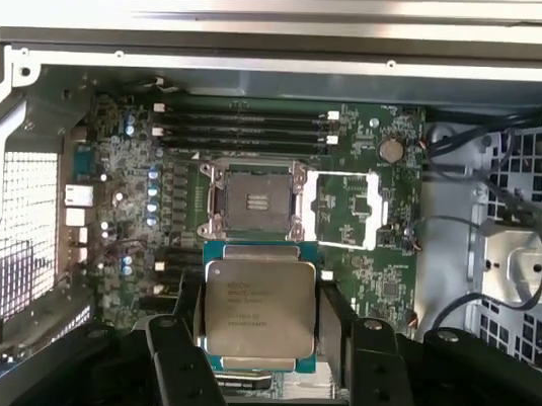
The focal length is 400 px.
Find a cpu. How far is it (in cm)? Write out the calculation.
Location: (259, 307)
Endpoints: (255, 369), (259, 243)
Apparent size = √((259 - 255)² + (369 - 243)²) = 126 px
True size ≈ 5.0 cm
Depth = focal length · true size / apparent size = 400 · 5.0 / 126 = 15.9 cm
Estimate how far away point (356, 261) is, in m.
0.356
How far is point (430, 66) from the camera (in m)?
0.201
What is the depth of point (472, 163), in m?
0.366
